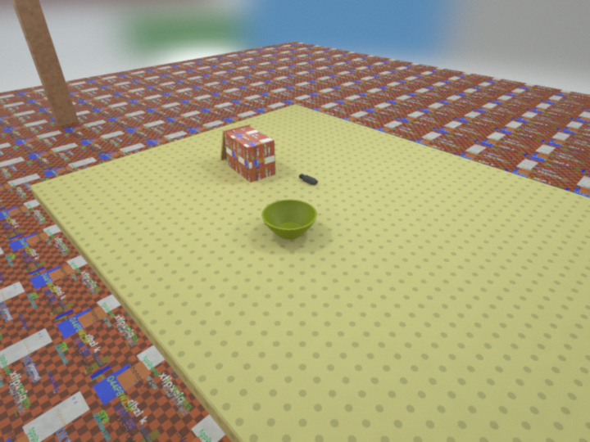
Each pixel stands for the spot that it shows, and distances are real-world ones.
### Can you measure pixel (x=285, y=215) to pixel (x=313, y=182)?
128 mm

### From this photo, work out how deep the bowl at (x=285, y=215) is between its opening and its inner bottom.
30 mm

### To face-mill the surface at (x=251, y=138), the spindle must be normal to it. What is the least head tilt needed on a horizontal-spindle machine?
90°

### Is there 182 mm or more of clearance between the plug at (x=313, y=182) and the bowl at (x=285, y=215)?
Nope

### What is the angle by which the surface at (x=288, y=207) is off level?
60°

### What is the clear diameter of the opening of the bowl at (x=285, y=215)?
79 mm

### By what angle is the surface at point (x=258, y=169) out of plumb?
0°

